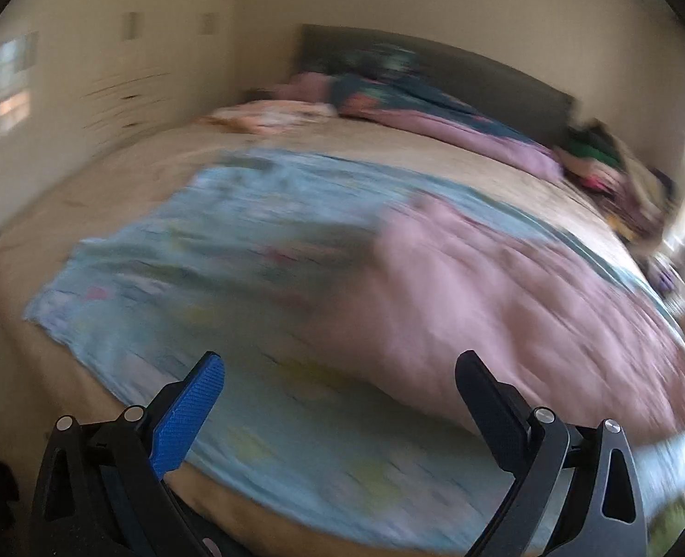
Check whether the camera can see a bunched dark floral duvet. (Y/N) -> Y
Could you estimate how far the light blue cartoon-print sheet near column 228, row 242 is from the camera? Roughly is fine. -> 14 inches
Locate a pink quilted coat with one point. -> column 514, row 306
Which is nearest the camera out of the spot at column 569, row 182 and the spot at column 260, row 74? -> the spot at column 569, row 182
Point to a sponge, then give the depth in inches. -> I don't see any sponge in this image.
